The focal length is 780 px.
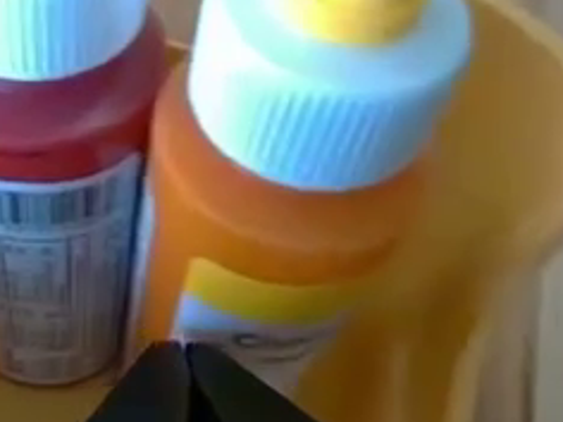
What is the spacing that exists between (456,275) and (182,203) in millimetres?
58

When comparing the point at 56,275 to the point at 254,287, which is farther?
the point at 56,275

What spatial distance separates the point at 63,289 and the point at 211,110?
2.01 inches

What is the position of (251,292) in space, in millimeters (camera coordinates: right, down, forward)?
(-4, 10, 96)

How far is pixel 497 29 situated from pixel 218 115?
51 mm

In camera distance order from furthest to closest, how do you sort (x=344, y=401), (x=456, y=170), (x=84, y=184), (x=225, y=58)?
(x=344, y=401), (x=456, y=170), (x=84, y=184), (x=225, y=58)

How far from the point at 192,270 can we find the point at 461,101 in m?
0.051

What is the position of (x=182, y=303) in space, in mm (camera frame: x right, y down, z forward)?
(-14, 13, 105)

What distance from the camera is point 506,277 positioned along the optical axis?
0.383ft

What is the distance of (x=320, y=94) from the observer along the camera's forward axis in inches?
2.95

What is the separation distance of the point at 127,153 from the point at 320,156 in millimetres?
32

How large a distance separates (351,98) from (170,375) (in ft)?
0.129

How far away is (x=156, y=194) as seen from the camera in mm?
96

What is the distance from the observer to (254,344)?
10.8cm

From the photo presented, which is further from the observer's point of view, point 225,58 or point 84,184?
point 84,184

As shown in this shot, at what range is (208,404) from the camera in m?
0.085

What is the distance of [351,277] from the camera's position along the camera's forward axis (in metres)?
0.096

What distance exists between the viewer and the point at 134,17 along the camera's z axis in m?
0.091

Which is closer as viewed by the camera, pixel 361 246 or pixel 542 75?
pixel 361 246

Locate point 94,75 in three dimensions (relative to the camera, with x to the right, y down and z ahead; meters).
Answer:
(-0.023, -0.016, 0.092)

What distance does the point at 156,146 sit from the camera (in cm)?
9.1

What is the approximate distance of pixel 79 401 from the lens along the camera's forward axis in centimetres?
14.8

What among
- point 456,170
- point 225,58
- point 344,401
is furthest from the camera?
point 344,401
